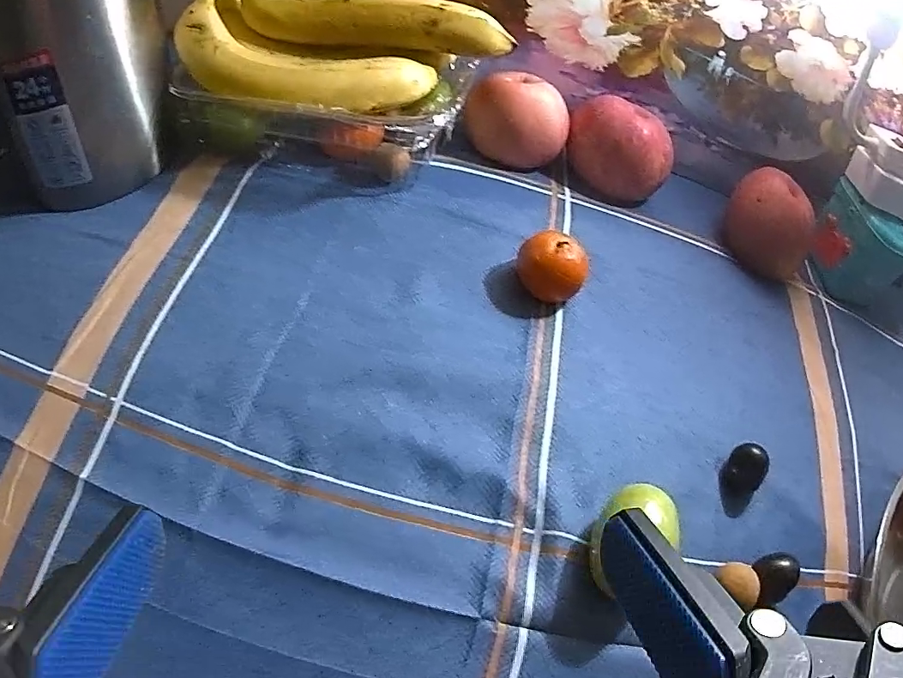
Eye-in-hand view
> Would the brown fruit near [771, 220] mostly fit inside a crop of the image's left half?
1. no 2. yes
1.
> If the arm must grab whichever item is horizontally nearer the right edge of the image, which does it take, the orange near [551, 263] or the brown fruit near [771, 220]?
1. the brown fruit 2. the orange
1.
